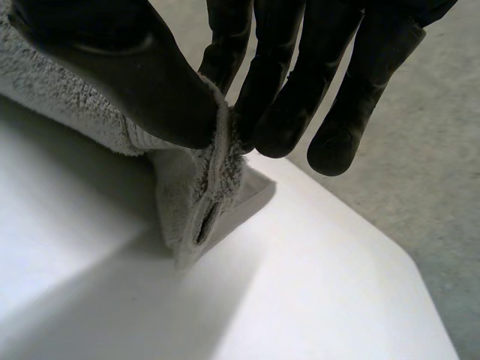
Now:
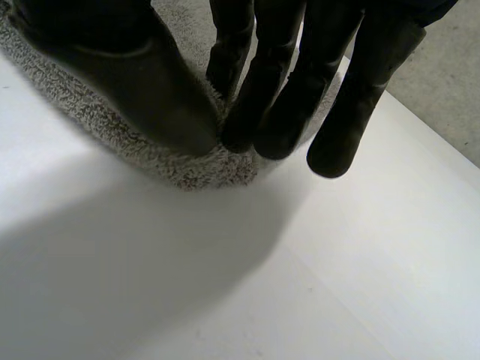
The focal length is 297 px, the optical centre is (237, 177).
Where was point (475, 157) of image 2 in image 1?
[332, 188]
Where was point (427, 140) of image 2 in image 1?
[290, 177]
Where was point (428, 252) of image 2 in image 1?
[260, 264]
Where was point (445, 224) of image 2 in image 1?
[285, 242]
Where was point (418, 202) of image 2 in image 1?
[263, 226]
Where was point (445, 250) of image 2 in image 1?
[278, 262]
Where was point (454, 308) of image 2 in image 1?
[273, 303]
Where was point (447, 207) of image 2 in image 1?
[292, 229]
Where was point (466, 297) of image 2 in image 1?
[287, 294]
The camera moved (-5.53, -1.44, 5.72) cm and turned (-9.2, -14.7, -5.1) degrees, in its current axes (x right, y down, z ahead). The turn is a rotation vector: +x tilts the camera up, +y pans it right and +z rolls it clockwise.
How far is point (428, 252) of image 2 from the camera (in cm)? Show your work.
In image 1: (260, 264)
Lens distortion: small
Corrected for the turn = (260, 264) rotated by (9.2, 14.7, 5.1) degrees = (332, 222)
Disparity in x = 332 − 428 = -96 px
Pixels from centre = 332 − 237 = 95 px
Depth = (focal length × move right − pixels from centre × move ahead) ÷ disparity = (297 × (-5.53) − 95 × 5.72) ÷ (-96) = (-1642.41 − 543.4) ÷ (-96) = -2185.81 ÷ (-96) = 22.8 cm
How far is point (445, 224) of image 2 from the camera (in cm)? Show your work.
In image 1: (285, 242)
Lens distortion: small
Corrected for the turn = (285, 242) rotated by (9.2, 14.7, 5.1) degrees = (362, 204)
Disparity in x = 362 − 445 = -83 px
Pixels from centre = 362 − 237 = 125 px
Depth = (focal length × move right − pixels from centre × move ahead) ÷ disparity = (297 × (-5.53) − 125 × 5.72) ÷ (-83) = (-1642.41 − 715) ÷ (-83) = -2357.41 ÷ (-83) = 28.4 cm
